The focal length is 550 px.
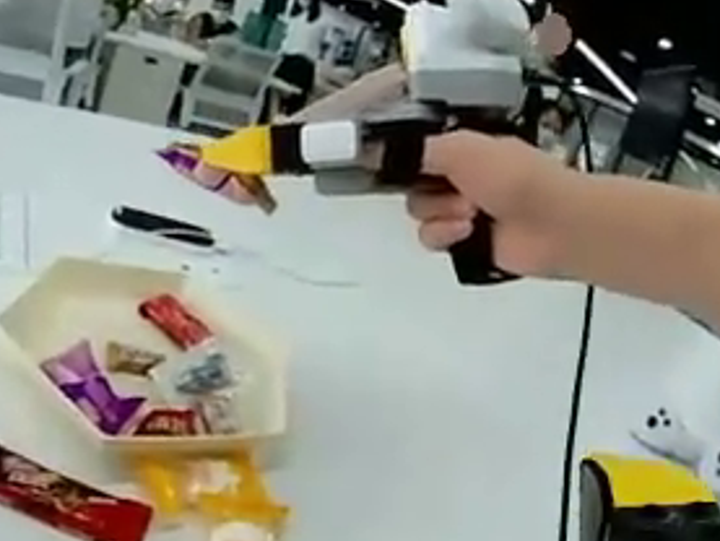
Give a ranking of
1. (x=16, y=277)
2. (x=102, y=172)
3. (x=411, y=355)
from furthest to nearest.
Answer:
1. (x=102, y=172)
2. (x=411, y=355)
3. (x=16, y=277)

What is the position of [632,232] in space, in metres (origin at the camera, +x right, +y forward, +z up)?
(0.139, 0.253, 0.015)

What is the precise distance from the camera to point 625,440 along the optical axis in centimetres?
59.6

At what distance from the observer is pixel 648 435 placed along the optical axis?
0.600 meters

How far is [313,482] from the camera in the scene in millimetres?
349

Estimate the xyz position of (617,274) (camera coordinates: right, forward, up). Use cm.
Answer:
(13.5, 26.5, -0.5)

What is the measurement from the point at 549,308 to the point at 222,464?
2.599ft

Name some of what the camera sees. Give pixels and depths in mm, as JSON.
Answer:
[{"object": "container", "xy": [144, 347], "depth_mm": 389}]

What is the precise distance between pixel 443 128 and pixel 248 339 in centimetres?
24.3

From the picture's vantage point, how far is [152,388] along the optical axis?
1.114 ft

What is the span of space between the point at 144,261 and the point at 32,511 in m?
0.325

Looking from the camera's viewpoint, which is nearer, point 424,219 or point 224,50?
point 424,219

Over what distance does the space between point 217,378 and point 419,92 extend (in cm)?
23.4

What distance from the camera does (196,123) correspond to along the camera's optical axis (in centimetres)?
292.6

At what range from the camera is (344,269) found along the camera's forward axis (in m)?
0.726

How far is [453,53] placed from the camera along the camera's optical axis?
0.916 ft

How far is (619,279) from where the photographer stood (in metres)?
0.266

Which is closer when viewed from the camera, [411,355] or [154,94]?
[411,355]
